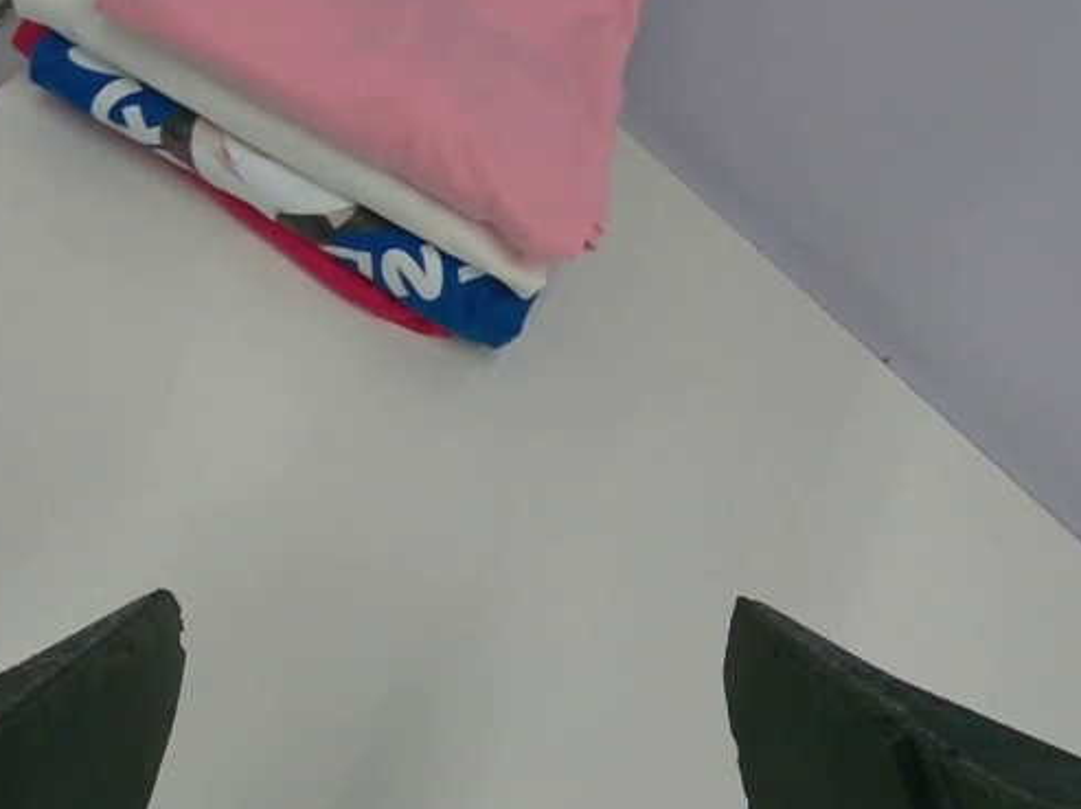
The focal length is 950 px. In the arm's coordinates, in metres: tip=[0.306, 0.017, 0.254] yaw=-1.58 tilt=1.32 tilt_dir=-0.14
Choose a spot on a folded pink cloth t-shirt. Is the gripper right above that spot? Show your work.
Folded pink cloth t-shirt: at (391, 62)
Spot straight below the gripper: (152, 778)
Gap right in the picture: about 0.040 m
Gap up in the picture: about 0.271 m
Picture right, in the arm's axes = (cos(yaw), sin(yaw)) = (cos(-1.58), sin(-1.58)) = (-0.009, -1.000)
Picture up, in the arm's axes = (-sin(yaw), cos(yaw)) = (1.000, -0.009)
Move = gap right * picture right + gap up * picture up = 0.040 * (-0.009, -1.000) + 0.271 * (1.000, -0.009) = (0.271, -0.042) m
Goal = tip + move = (0.306, 0.017) + (0.271, -0.042) = (0.577, -0.025) m
Distance to move = sqrt(0.271^2 + (-0.042)^2) = 0.274 m
Lined up (within 0.02 m)? 0.274 >= 0.02, so no
